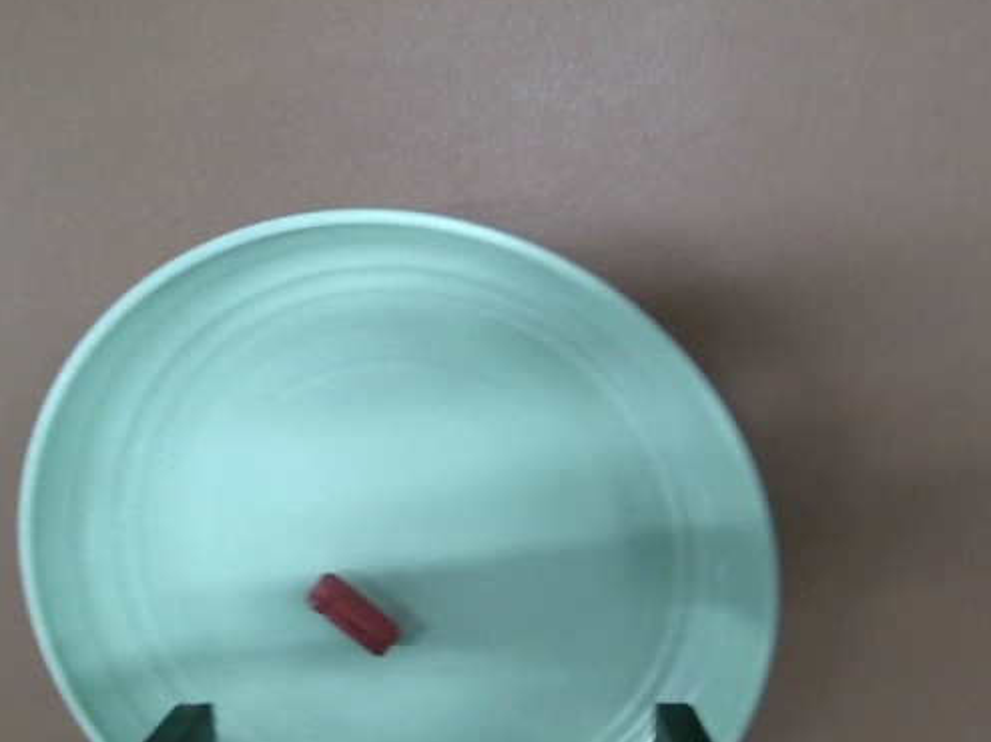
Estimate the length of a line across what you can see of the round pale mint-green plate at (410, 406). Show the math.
Physical size ≈ 19.4 cm
Edges: (21, 555), (773, 555)
Apparent size = 773 - 21 = 752 px
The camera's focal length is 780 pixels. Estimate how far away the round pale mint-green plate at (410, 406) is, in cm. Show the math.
Distance from the camera = focal length × physical size / apparent size = 780 × 19.4 / 752 = 20.1 cm
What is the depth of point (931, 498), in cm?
20.4
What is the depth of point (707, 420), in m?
0.180
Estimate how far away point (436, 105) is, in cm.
19.2
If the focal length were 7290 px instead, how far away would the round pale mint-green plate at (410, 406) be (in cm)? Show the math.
Distance from the camera = focal length × physical size / apparent size = 7290 × 19.4 / 752 = 188.1 cm
